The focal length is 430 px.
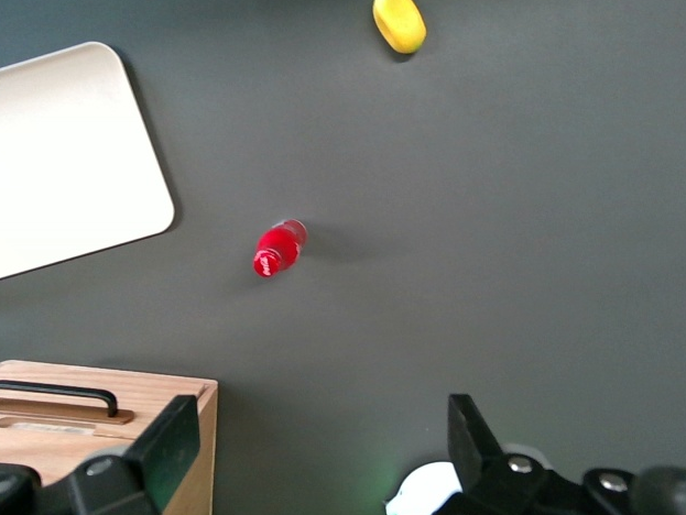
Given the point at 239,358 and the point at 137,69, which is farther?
the point at 239,358

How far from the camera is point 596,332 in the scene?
63.7 centimetres

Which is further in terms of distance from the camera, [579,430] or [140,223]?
[579,430]

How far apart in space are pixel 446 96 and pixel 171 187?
403mm

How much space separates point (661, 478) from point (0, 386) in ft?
2.161

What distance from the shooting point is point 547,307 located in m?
0.633

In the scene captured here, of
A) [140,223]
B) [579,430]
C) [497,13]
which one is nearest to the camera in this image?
[497,13]

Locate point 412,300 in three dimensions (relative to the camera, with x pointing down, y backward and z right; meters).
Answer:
(0.065, -0.632, 0.103)

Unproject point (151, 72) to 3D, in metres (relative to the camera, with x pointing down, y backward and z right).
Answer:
(-0.250, -0.569, -0.258)

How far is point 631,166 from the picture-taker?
0.589 m

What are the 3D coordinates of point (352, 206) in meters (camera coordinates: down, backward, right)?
(-0.073, -0.605, 0.014)

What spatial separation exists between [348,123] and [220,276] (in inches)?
11.27

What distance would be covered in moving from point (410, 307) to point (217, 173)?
0.340 m

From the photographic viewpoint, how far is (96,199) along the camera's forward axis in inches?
23.58

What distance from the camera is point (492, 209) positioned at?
60.6cm

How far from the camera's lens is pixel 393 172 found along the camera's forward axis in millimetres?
596

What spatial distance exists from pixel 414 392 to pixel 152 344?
408 millimetres

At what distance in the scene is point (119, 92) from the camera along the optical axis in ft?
1.874

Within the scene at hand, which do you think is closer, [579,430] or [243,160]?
[243,160]

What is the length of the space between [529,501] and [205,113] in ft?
1.966

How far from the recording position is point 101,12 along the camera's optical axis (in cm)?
55.6

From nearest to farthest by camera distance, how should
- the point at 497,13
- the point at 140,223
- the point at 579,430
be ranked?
the point at 497,13
the point at 140,223
the point at 579,430

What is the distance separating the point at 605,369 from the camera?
648mm
